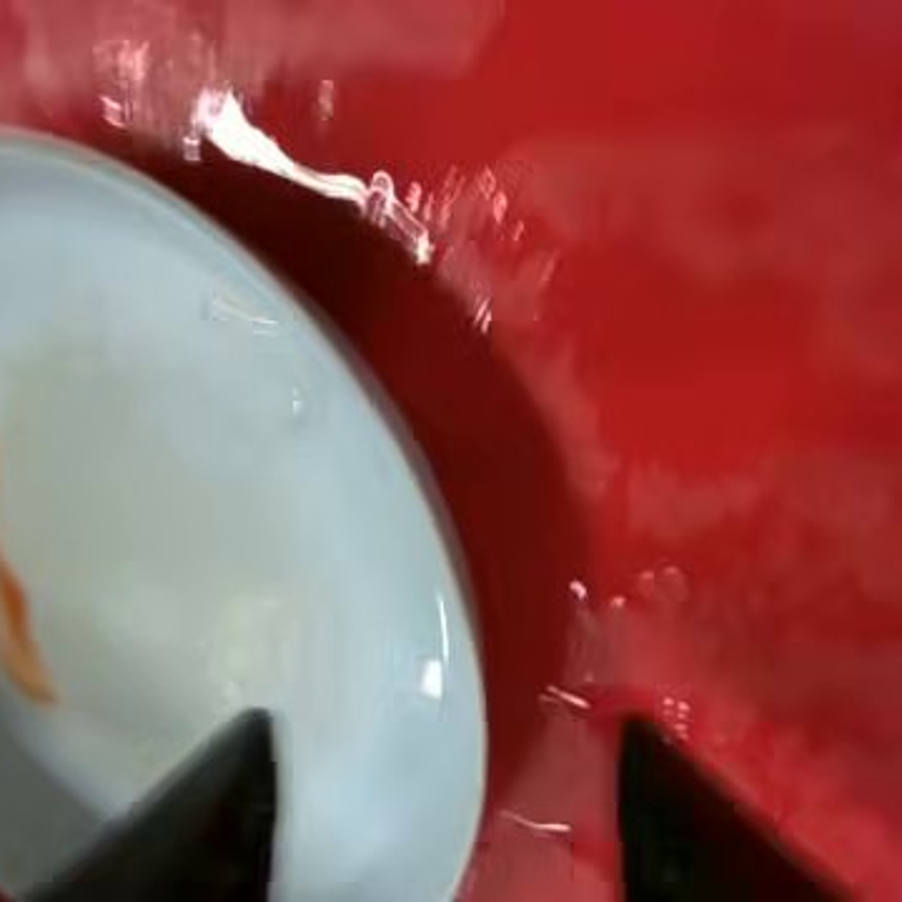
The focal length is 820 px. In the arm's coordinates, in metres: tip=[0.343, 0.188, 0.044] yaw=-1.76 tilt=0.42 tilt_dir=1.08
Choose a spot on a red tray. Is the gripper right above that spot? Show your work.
Red tray: at (808, 349)
Going straight down, the gripper lands at: (561, 570)
Gap right in the image ≈ 0.034 m
Gap up in the image ≈ 0.041 m
Image right, in the arm's axes = (cos(yaw), sin(yaw)) = (cos(-1.76), sin(-1.76)) = (-0.188, -0.982)
Image up, in the arm's axes = (-sin(yaw), cos(yaw)) = (0.982, -0.188)
Move = gap right × image right + gap up × image up = 0.034 × (-0.188, -0.982) + 0.041 × (0.982, -0.188) = (0.034, -0.041) m
Goal = tip + move = (0.343, 0.188) + (0.034, -0.041) = (0.377, 0.147) m
Length of the move = √(0.034² + (-0.041)²) = 0.053 m
Lined up (within 0.02 m)? 0.053 ≥ 0.02, so no
